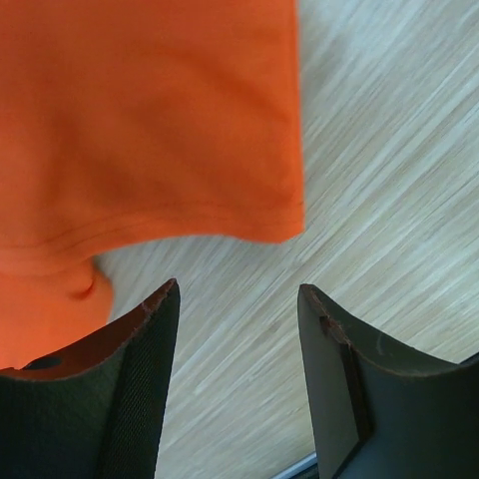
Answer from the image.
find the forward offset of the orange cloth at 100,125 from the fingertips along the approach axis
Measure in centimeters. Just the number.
4
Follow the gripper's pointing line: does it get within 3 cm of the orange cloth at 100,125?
nope
